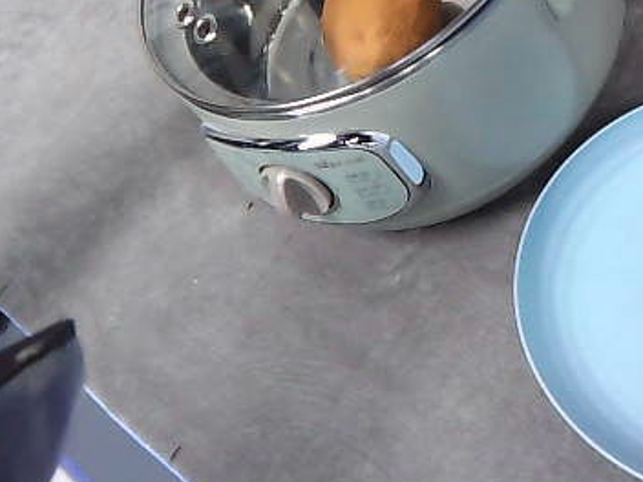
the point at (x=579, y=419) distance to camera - 36.5 centimeters
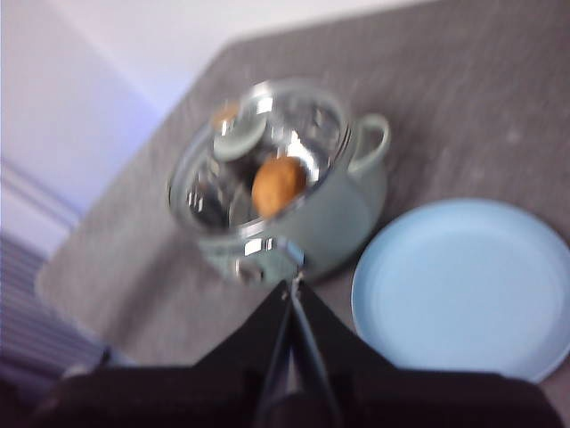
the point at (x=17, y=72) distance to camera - 122.0 centimeters
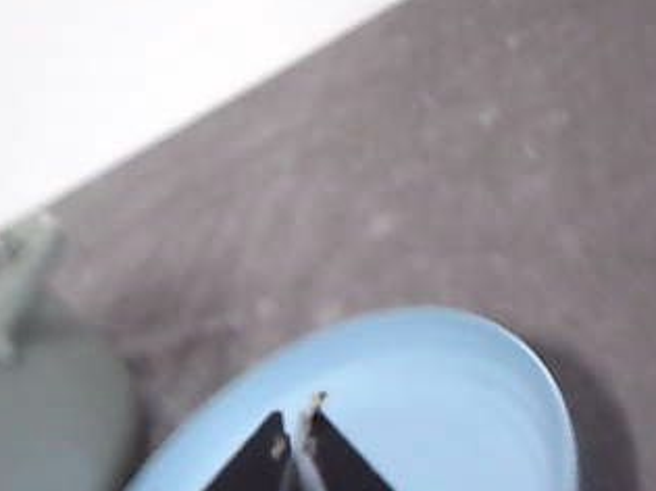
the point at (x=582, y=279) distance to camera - 36.4 centimeters
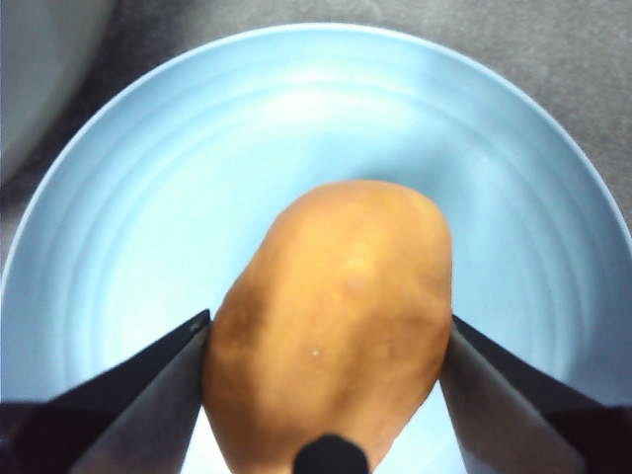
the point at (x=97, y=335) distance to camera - 15.7 centimeters
